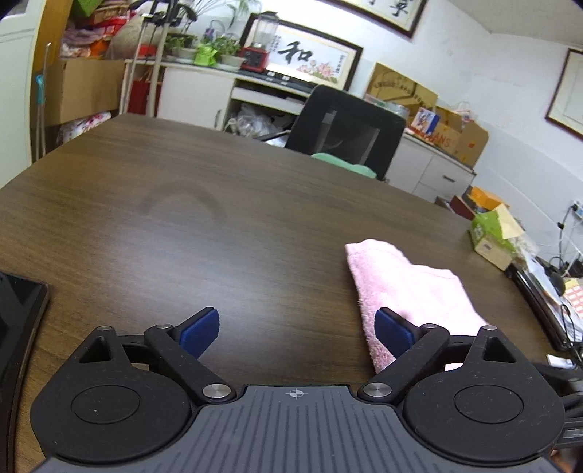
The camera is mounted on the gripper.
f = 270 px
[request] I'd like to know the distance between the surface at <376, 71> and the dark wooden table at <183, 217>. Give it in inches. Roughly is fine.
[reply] They're about 79 inches apart.
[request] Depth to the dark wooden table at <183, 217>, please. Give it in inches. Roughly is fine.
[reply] The dark wooden table at <183, 217> sits about 10 inches away.
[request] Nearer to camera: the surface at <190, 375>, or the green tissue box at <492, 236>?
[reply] The surface at <190, 375>, it seems.
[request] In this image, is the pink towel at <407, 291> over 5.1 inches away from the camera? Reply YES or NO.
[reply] YES
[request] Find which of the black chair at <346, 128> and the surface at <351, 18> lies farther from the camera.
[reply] My answer is the surface at <351, 18>.
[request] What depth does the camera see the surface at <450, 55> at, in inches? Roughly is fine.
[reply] It's 60 inches away.
